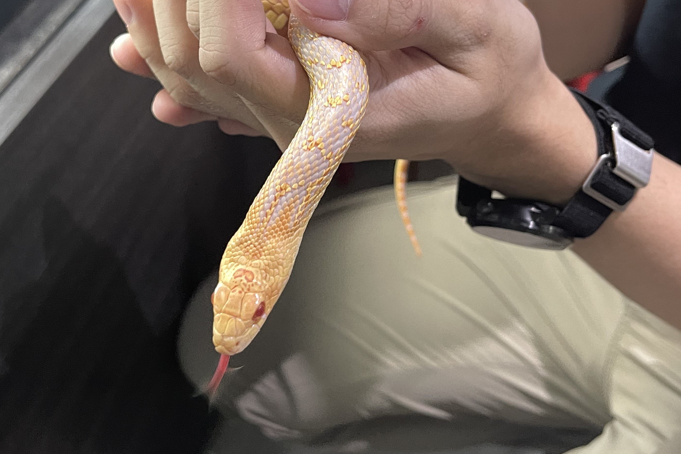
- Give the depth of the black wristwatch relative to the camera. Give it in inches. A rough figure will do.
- 13 inches
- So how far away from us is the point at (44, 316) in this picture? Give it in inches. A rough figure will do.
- 14 inches
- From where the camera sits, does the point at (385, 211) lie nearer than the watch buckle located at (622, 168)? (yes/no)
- No
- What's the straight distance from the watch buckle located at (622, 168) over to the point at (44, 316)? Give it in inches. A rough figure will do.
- 9 inches
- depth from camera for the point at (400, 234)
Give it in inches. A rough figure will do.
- 17 inches
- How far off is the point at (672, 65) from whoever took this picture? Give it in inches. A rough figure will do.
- 16 inches
